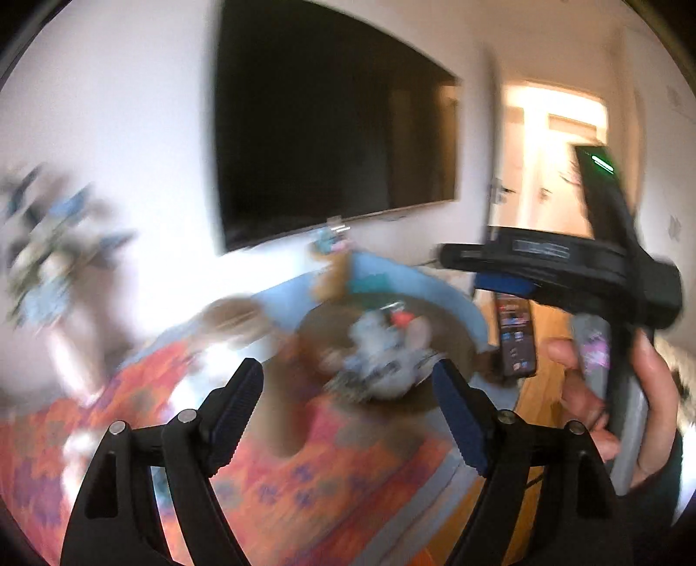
Pixel (178,338) and pixel (345,423): which of them is farther from the lens?
Options: pixel (345,423) | pixel (178,338)
Answer:
pixel (178,338)
Determine the distance from pixel (179,228) to pixel (430,121).
Options: 76.7cm | 246.5cm | 42.8cm | 137.5cm
Answer:
76.7cm
camera to pixel (355,76) distance pls
Options: 79.1cm | 138.1cm | 241.1cm | 45.3cm
Answer:
45.3cm
Which is closer: pixel (436,316), pixel (526,407)?
Options: pixel (436,316) | pixel (526,407)
Answer:
pixel (436,316)
Say which is nearer to the lens: pixel (430,121) or pixel (179,228).
Options: pixel (179,228) | pixel (430,121)
Answer:
pixel (179,228)
